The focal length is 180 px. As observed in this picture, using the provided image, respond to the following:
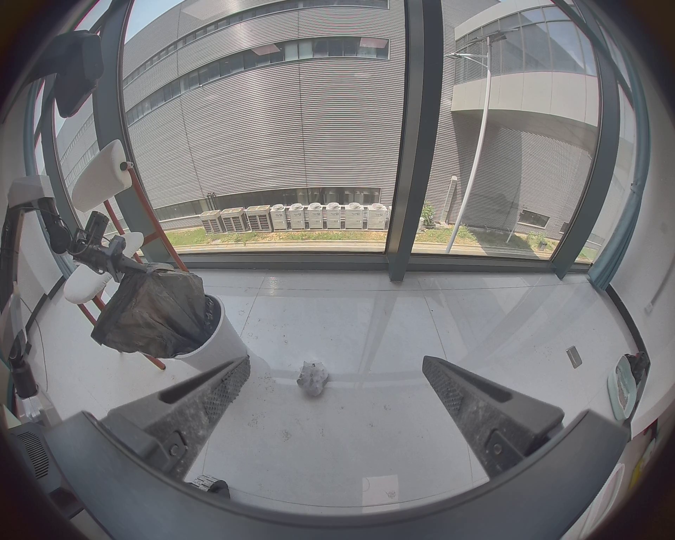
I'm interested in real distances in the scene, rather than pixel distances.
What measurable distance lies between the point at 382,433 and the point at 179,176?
39.68 inches

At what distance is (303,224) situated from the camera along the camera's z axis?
25.84 inches

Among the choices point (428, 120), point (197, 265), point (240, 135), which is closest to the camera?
point (428, 120)

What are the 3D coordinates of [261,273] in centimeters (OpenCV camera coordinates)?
(-29.9, 1.1, 70.0)

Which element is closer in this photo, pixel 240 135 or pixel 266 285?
pixel 240 135

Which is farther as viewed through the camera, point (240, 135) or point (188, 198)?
point (188, 198)

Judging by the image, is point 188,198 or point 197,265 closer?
point 188,198

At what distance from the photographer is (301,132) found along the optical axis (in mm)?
450

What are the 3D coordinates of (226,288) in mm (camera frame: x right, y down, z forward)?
(-420, 68, 635)

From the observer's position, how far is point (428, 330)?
1.618ft

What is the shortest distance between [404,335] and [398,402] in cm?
18.7

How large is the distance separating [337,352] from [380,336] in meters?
0.128

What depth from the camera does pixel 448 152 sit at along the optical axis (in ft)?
1.486

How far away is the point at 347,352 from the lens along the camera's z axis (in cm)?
45.5

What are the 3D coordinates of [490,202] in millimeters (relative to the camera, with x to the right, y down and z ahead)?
(593, -263, 545)

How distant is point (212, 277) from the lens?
2.251 feet

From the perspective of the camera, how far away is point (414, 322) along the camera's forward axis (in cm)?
51.7

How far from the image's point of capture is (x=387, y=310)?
55.8 centimetres

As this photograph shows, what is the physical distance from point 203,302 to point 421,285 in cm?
68.3

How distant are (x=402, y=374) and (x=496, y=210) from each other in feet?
2.326

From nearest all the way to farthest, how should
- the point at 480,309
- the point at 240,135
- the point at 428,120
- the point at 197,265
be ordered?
the point at 428,120 < the point at 240,135 < the point at 480,309 < the point at 197,265

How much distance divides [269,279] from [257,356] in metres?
0.306

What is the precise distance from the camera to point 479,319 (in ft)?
1.652
